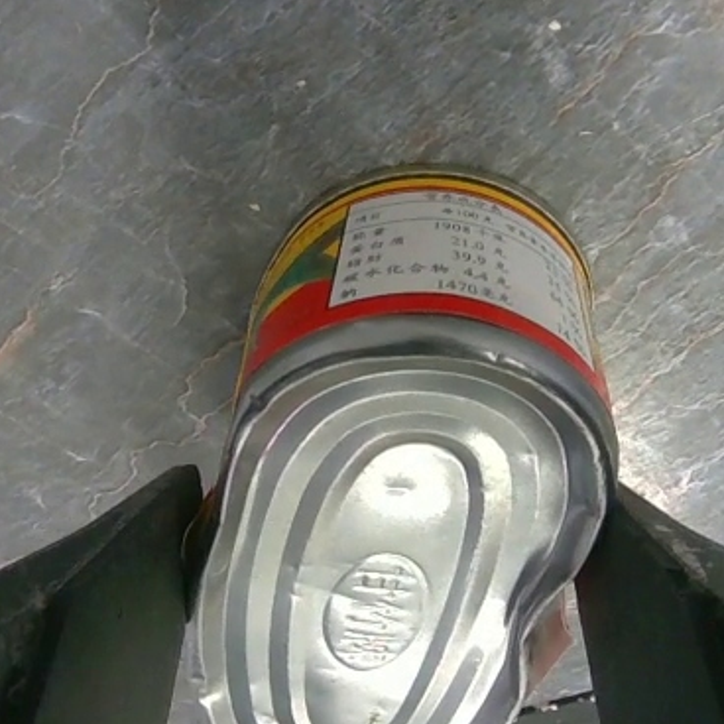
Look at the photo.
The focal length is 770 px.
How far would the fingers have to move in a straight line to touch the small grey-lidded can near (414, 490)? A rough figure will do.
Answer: 5 cm
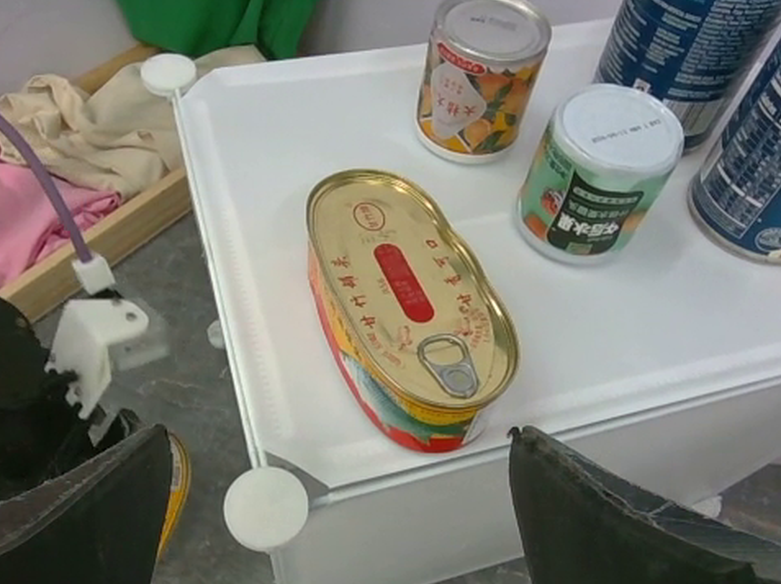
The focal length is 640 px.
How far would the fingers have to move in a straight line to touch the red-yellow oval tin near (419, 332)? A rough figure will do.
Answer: 14 cm
